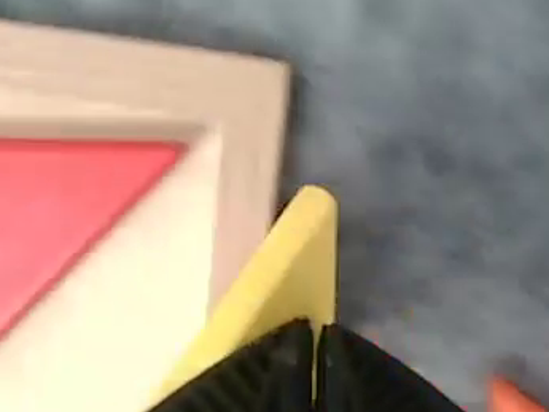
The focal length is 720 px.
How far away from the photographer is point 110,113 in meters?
0.122

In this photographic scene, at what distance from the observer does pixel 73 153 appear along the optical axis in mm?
122

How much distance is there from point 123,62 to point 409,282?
0.062m

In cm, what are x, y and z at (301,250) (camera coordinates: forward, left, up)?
(12.4, -0.5, -0.8)

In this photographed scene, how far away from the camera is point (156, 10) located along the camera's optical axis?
4.78 inches

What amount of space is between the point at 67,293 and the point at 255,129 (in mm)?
48

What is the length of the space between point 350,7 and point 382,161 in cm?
2.6

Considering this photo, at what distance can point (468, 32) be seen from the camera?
0.117 metres

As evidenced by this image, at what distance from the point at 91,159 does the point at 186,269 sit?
25 mm

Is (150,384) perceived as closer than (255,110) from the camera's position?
No

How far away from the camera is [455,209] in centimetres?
12.5

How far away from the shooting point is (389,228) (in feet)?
0.418

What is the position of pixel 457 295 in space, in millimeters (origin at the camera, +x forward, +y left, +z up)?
(130, -33, -16)

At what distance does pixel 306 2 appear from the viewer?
0.388ft

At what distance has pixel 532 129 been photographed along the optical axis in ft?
0.394

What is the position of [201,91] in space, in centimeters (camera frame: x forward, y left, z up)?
(11.7, 1.2, 1.8)

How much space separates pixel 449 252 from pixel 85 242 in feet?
0.208

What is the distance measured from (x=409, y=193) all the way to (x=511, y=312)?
0.097ft

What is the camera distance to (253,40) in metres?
0.121

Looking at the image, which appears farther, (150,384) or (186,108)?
(150,384)
